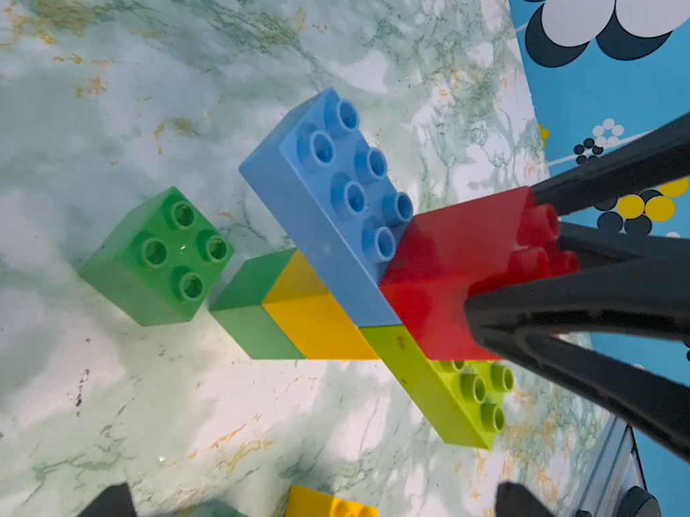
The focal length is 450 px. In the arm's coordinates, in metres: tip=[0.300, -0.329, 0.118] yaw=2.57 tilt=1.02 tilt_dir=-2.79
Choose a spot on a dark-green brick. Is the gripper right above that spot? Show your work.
Dark-green brick: at (246, 307)
Where the gripper would land: (111, 460)
Offset right in the image ~ 0.036 m
Offset up in the image ~ 0.053 m
Image right, in the arm's axes = (cos(yaw), sin(yaw)) = (cos(2.57), sin(2.57)) = (-0.841, 0.541)
Image up, in the arm's axes = (-sin(yaw), cos(yaw)) = (-0.541, -0.841)
Move = offset right * image right + offset up * image up = 0.036 * (-0.841, 0.541) + 0.053 * (-0.541, -0.841) = (-0.059, -0.025) m
Goal = tip + move = (0.300, -0.329) + (-0.059, -0.025) = (0.241, -0.354) m
Length of the move = sqrt((-0.059)**2 + (-0.025)**2) = 0.064 m
Lined up (within 0.02 m)? 0.064 >= 0.02, so no
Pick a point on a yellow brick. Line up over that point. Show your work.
Yellow brick: at (310, 313)
Where the gripper would land: (111, 460)
Offset right in the image ~ 0.040 m
Offset up in the image ~ 0.047 m
Image right, in the arm's axes = (cos(yaw), sin(yaw)) = (cos(2.57), sin(2.57)) = (-0.841, 0.541)
Image up, in the arm's axes = (-sin(yaw), cos(yaw)) = (-0.541, -0.841)
Move = offset right * image right + offset up * image up = 0.040 * (-0.841, 0.541) + 0.047 * (-0.541, -0.841) = (-0.059, -0.018) m
Goal = tip + move = (0.300, -0.329) + (-0.059, -0.018) = (0.241, -0.347) m
Length of the move = sqrt((-0.059)**2 + (-0.018)**2) = 0.062 m
Lined up before moving (within 0.02 m)? 0.062 >= 0.02, so no
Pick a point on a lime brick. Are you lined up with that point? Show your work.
Lime brick: at (457, 392)
Where the gripper would land: (111, 460)
Offset right in the image ~ 0.071 m
Offset up in the image ~ 0.022 m
Image right, in the arm's axes = (cos(yaw), sin(yaw)) = (cos(2.57), sin(2.57)) = (-0.841, 0.541)
Image up, in the arm's axes = (-sin(yaw), cos(yaw)) = (-0.541, -0.841)
Move = offset right * image right + offset up * image up = 0.071 * (-0.841, 0.541) + 0.022 * (-0.541, -0.841) = (-0.072, 0.020) m
Goal = tip + move = (0.300, -0.329) + (-0.072, 0.020) = (0.228, -0.309) m
Length of the move = sqrt((-0.072)**2 + 0.020**2) = 0.075 m
Lined up (within 0.02 m)? 0.075 >= 0.02, so no
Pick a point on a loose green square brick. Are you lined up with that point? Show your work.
Loose green square brick: at (158, 257)
Where the gripper would land: (111, 460)
Offset right in the image ~ -0.008 m, after correcting for the viewing angle (in raw pixels, the point is right of the landing spot)
Offset up in the image ~ 0.062 m
Image right, in the arm's axes = (cos(yaw), sin(yaw)) = (cos(2.57), sin(2.57)) = (-0.841, 0.541)
Image up, in the arm's axes = (-sin(yaw), cos(yaw)) = (-0.541, -0.841)
Move = offset right * image right + offset up * image up = -0.008 * (-0.841, 0.541) + 0.062 * (-0.541, -0.841) = (-0.027, -0.056) m
Goal = tip + move = (0.300, -0.329) + (-0.027, -0.056) = (0.273, -0.385) m
Length of the move = sqrt((-0.027)**2 + (-0.056)**2) = 0.062 m
Lined up (within 0.02 m)? 0.062 >= 0.02, so no
